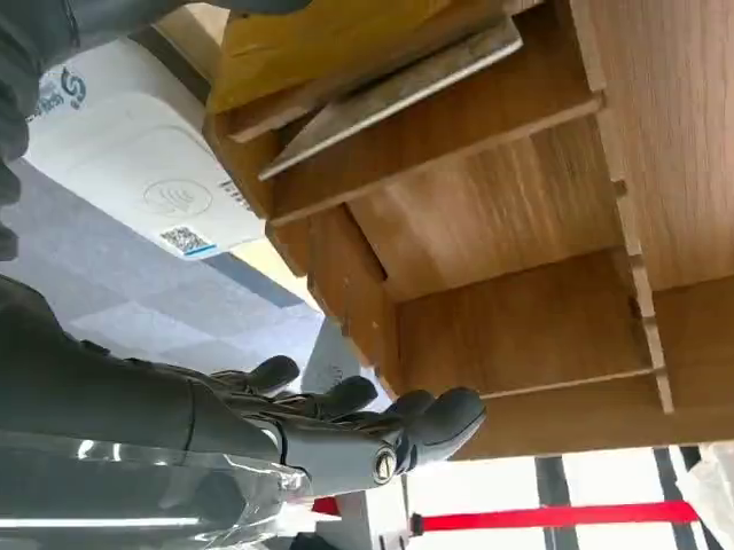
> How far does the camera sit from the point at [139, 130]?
8 inches.
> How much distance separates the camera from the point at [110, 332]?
92 inches.
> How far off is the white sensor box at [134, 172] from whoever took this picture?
8 inches.
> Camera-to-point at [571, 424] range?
8 inches.
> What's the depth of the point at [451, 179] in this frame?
7 inches.
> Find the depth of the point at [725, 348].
7 inches.
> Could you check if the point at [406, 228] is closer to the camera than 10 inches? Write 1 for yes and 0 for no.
1
